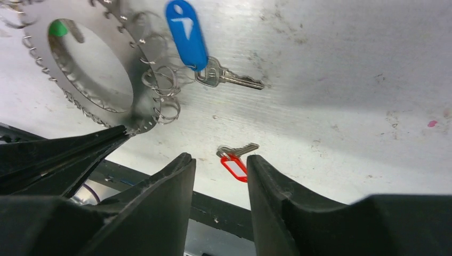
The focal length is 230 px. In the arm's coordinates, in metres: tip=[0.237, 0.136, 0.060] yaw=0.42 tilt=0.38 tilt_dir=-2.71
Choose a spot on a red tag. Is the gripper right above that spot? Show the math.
Red tag: pixel (233, 164)
Where the gripper would land: (244, 103)
Gap right in the picture ≈ -0.005 m
Gap up in the picture ≈ -0.088 m
Picture right, in the arm's axes = (cos(yaw), sin(yaw)) = (cos(0.42), sin(0.42)) = (0.913, 0.408)
Picture up, in the arm's axes = (-sin(yaw), cos(yaw)) = (-0.408, 0.913)
Move = gap right · picture right + gap up · picture up = -0.005 · (0.913, 0.408) + (-0.088) · (-0.408, 0.913) = (0.031, -0.082) m
New position = tip + move = (0.237, 0.136) + (0.031, -0.082) = (0.268, 0.054) m
Length of the move = √(0.031² + (-0.082)²) = 0.088 m
Lined up (within 0.02 m)? 0.088 ≥ 0.02, so no
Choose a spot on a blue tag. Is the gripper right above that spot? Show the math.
Blue tag: pixel (181, 14)
Where the gripper would land: (244, 103)
Gap right in the picture ≈ -0.045 m
Gap up in the picture ≈ 0.062 m
Picture right, in the arm's axes = (cos(yaw), sin(yaw)) = (cos(0.42), sin(0.42)) = (0.913, 0.408)
Picture up, in the arm's axes = (-sin(yaw), cos(yaw)) = (-0.408, 0.913)
Move = gap right · picture right + gap up · picture up = -0.045 · (0.913, 0.408) + 0.062 · (-0.408, 0.913) = (-0.066, 0.038) m
New position = tip + move = (0.237, 0.136) + (-0.066, 0.038) = (0.171, 0.174) m
Length of the move = √((-0.066)² + 0.038²) = 0.076 m
Lined up (within 0.02 m)? 0.076 ≥ 0.02, so no
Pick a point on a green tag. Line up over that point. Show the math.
Green tag: pixel (57, 29)
Where the gripper would land: (244, 103)
Gap right in the picture ≈ -0.167 m
Gap up in the picture ≈ 0.030 m
Picture right, in the arm's axes = (cos(yaw), sin(yaw)) = (cos(0.42), sin(0.42)) = (0.913, 0.408)
Picture up, in the arm's axes = (-sin(yaw), cos(yaw)) = (-0.408, 0.913)
Move = gap right · picture right + gap up · picture up = -0.167 · (0.913, 0.408) + 0.030 · (-0.408, 0.913) = (-0.165, -0.041) m
New position = tip + move = (0.237, 0.136) + (-0.165, -0.041) = (0.072, 0.095) m
Length of the move = √((-0.165)² + (-0.041)²) = 0.170 m
Lined up already (within 0.02 m)? 0.170 ≥ 0.02, so no
